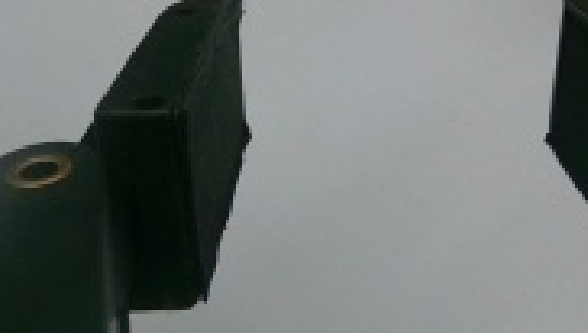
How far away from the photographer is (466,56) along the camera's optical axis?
278 millimetres

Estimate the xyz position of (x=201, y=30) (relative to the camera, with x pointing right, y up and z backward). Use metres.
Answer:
(-0.013, 0.019, -0.097)

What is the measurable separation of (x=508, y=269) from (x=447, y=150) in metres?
0.048

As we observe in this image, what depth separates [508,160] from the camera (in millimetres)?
249

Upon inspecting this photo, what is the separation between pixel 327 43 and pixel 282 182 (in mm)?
68

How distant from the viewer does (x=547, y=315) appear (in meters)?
0.216

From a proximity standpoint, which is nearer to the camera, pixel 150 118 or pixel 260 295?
pixel 150 118

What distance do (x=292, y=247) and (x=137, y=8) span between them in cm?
11.8

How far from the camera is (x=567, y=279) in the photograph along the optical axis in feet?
0.734

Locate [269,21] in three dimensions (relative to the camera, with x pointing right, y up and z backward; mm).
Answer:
(-9, 58, -277)

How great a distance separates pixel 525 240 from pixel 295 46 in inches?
4.37

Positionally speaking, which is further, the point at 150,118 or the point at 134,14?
the point at 134,14

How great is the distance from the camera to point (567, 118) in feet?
0.345

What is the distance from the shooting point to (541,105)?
266 millimetres

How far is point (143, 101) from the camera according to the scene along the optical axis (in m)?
0.081

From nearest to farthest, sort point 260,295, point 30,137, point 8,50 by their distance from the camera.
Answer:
1. point 260,295
2. point 30,137
3. point 8,50

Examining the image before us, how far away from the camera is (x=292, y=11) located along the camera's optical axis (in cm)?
28.2

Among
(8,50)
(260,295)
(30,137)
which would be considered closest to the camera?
(260,295)

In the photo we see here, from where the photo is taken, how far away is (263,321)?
0.207m

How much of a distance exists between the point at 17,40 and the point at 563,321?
209mm

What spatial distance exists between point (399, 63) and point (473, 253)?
0.084m

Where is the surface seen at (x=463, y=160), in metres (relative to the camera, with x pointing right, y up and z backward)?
(0.060, 0.002, -0.247)

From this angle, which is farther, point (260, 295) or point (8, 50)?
point (8, 50)
